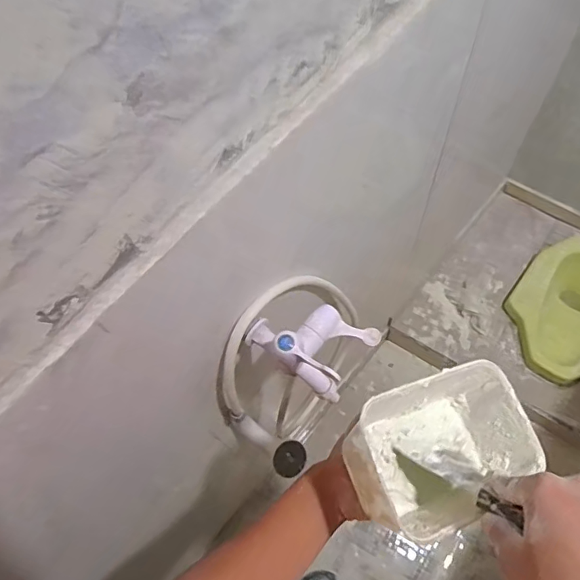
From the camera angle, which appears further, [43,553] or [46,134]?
[43,553]

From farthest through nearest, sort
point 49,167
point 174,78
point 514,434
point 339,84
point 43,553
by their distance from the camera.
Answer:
point 43,553
point 339,84
point 514,434
point 174,78
point 49,167

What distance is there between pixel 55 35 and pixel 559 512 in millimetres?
386

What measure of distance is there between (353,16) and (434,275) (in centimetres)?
111.3

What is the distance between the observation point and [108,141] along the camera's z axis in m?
0.34

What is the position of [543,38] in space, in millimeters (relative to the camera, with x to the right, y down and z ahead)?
(528, -514, 1090)

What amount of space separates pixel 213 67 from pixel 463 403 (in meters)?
0.37

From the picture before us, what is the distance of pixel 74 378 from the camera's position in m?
0.42

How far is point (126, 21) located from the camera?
30.3cm

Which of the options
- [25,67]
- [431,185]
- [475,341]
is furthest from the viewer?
[475,341]

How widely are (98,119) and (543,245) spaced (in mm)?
1490

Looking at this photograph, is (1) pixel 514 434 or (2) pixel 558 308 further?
(2) pixel 558 308

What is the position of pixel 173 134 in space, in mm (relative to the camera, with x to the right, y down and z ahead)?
(-81, -107, 377)

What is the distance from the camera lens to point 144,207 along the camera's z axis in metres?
0.39

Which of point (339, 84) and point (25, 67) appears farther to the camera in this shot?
point (339, 84)

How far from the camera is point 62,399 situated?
42.5 cm

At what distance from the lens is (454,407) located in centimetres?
49.5

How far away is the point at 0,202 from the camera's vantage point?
0.973 ft

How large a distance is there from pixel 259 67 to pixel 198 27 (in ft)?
0.24

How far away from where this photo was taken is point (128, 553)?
0.77m

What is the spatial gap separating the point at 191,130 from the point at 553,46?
110.7cm

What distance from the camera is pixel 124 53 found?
1.023ft

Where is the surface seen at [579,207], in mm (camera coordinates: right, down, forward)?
(875, -244, 1522)
